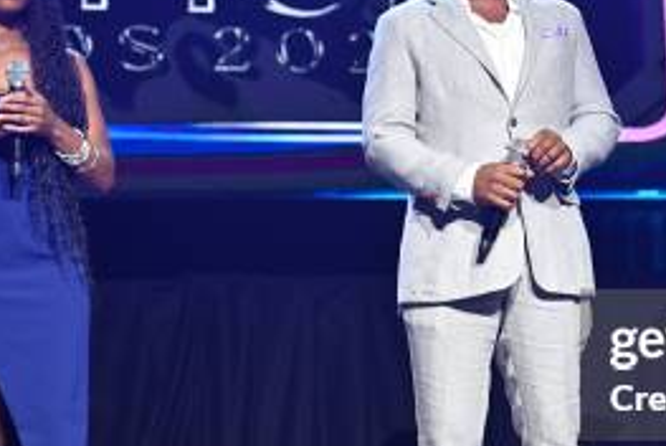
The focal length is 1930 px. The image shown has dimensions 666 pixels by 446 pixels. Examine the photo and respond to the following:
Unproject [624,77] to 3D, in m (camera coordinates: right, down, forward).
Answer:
(0.85, -0.42, 5.56)

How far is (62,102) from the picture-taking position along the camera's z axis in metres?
4.05

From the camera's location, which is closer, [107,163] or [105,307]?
[107,163]

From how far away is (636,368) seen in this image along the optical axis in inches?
219

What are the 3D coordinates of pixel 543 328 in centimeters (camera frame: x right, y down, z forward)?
(44, 22, 399)

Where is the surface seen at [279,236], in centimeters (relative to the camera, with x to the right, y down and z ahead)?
(-15, 4, 546)

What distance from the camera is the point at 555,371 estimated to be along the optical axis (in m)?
3.99

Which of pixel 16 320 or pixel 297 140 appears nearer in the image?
pixel 16 320

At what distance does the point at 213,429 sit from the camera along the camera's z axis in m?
5.29

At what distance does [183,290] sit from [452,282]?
4.93 feet

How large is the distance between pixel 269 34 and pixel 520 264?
1.58 m

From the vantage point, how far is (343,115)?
210 inches

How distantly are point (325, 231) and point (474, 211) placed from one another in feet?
5.03

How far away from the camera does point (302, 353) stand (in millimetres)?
5351

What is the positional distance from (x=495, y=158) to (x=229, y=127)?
1.37m

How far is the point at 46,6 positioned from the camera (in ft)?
13.5

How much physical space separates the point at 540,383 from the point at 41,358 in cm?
102

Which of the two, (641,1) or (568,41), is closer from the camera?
(568,41)

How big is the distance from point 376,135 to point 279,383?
4.84 ft

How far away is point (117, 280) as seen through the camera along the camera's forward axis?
526 centimetres

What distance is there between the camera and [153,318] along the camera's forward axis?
526 centimetres
